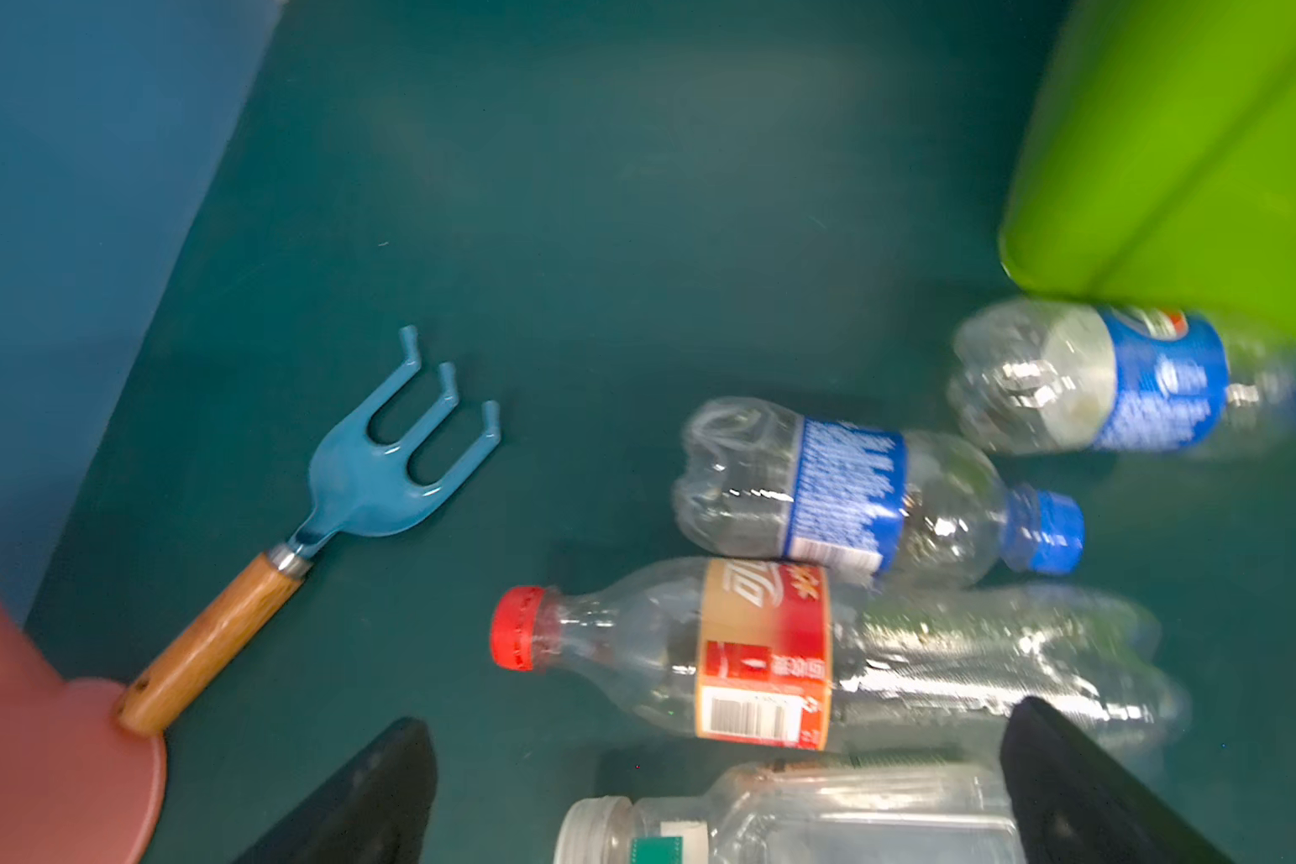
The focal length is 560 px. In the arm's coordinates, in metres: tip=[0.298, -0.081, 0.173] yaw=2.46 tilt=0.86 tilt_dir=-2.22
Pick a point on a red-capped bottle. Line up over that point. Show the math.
Red-capped bottle: pixel (765, 655)
Going straight down, the gripper lands at: (717, 692)
Offset right in the image ≈ 0.017 m
Offset up in the image ≈ 0.011 m
Image right, in the arm's axes = (cos(yaw), sin(yaw)) = (cos(2.46), sin(2.46)) = (-0.777, 0.630)
Image up, in the arm's axes = (-sin(yaw), cos(yaw)) = (-0.630, -0.777)
Move = offset right * image right + offset up * image up = 0.017 * (-0.777, 0.630) + 0.011 * (-0.630, -0.777) = (-0.020, 0.002) m
Target = tip + move = (0.298, -0.081) + (-0.020, 0.002) = (0.278, -0.079) m
Length of the move = sqrt((-0.020)^2 + 0.002^2) = 0.02010 m
Lined up already (within 0.02 m)? 0.02010 >= 0.02, so no
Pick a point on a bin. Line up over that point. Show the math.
Bin: pixel (1259, 126)
Going straight down, the gripper lands at: (717, 692)
Offset right in the image ≈ 0.168 m
Offset up in the image ≈ 0.150 m
Image right, in the arm's axes = (cos(yaw), sin(yaw)) = (cos(2.46), sin(2.46)) = (-0.777, 0.630)
Image up, in the arm's axes = (-sin(yaw), cos(yaw)) = (-0.630, -0.777)
Move = offset right * image right + offset up * image up = 0.168 * (-0.777, 0.630) + 0.150 * (-0.630, -0.777) = (-0.225, -0.011) m
Target = tip + move = (0.298, -0.081) + (-0.225, -0.011) = (0.073, -0.092) m
Length of the move = sqrt((-0.225)^2 + (-0.011)^2) = 0.225 m
Lined up already (within 0.02 m)? 0.225 >= 0.02, so no
